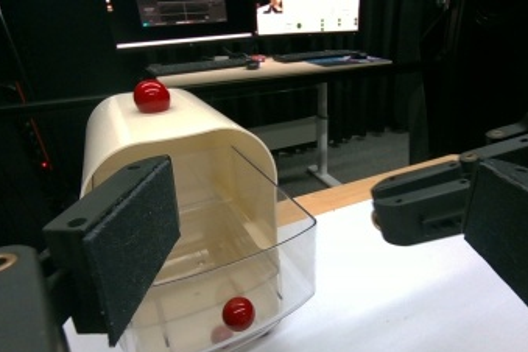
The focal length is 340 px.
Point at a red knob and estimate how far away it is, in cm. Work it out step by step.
Position in the image: (237, 312)
Edge pixels: (239, 296), (239, 330)
Size in the image = 330 - 296 = 34 px
Actual size ≈ 1.7 cm
Distance from the camera = focal length * actual size / size in the image = 340 * 1.7 / 34 = 17.0 cm
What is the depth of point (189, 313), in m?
0.170
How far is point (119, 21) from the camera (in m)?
1.389
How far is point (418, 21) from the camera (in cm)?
236.3
